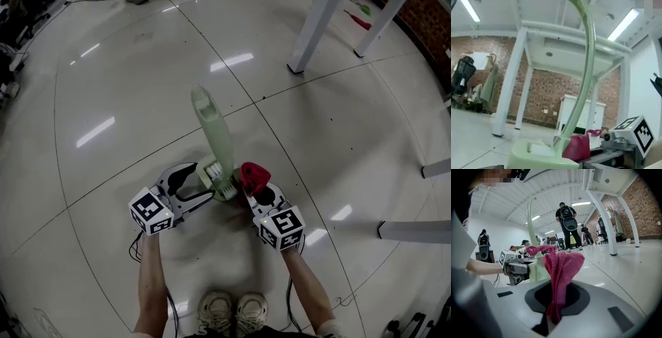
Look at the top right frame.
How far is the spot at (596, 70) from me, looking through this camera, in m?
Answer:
1.03 m
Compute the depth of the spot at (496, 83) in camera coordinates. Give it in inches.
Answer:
108 in
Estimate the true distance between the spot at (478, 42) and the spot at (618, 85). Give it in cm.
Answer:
472 cm
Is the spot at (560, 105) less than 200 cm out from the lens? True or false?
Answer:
False
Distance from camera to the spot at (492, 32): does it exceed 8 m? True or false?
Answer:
False
